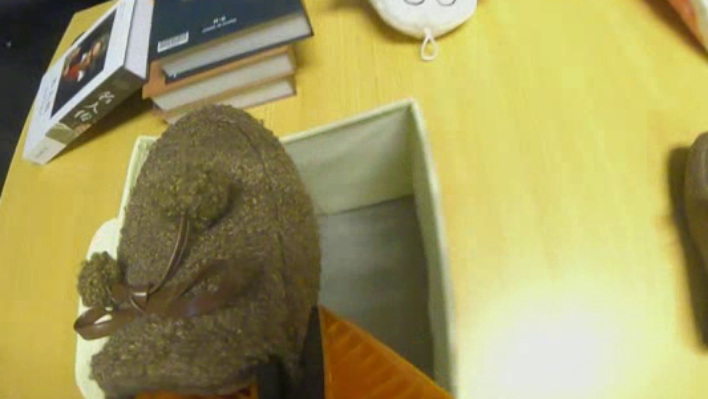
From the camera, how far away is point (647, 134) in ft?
1.213

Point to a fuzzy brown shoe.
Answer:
[211,253]

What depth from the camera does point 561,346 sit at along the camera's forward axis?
1.051ft

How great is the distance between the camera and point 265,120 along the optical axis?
45.7 cm

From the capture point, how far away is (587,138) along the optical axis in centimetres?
38.4

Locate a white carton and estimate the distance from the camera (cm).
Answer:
(88, 73), 41.7 cm

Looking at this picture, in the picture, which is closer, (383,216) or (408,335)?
(408,335)

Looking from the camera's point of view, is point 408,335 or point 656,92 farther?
point 656,92

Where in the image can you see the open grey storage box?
[419, 200]

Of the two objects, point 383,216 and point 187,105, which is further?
point 187,105

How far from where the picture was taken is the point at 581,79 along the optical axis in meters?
0.409

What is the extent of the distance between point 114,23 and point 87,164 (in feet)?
0.704

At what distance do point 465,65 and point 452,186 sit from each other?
0.523ft

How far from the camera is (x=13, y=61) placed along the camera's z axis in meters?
0.683

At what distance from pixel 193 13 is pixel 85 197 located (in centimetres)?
29.3

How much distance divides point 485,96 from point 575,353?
0.296 meters

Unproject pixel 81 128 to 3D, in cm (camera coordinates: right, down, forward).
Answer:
(-33.1, -9.0, 45.1)

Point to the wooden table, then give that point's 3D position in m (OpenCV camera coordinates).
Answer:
[565,173], at (0.199, -0.021, 0.377)

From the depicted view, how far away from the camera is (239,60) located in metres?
0.384

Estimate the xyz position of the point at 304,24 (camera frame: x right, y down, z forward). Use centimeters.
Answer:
(-4.3, -18.4, 36.9)

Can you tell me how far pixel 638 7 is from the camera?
42.6 cm
